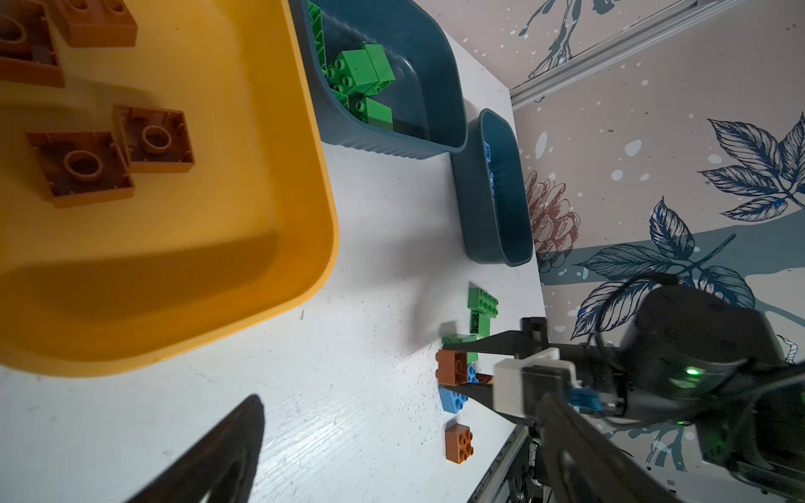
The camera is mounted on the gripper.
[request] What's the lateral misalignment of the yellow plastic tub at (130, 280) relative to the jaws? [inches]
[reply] Best guess: 6.2 in to the left.
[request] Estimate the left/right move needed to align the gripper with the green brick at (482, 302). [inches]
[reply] Best guess: 5.3 in to the right.
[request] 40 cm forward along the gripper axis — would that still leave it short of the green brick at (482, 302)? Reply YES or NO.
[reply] NO.
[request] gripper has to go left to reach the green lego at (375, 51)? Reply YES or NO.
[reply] YES.
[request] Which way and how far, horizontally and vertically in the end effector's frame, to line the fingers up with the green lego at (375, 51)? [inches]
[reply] Shift 0.9 in to the left and 5.0 in up.
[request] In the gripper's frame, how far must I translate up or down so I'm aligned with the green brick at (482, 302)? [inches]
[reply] It's 7.5 in down in the gripper's frame.
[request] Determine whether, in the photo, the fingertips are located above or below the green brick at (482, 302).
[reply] In the photo, the fingertips are below the green brick at (482, 302).
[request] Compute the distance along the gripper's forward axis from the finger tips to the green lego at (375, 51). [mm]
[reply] About 311 mm along the axis.
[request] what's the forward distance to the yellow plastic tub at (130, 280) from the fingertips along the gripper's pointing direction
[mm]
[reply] Around 81 mm to go.
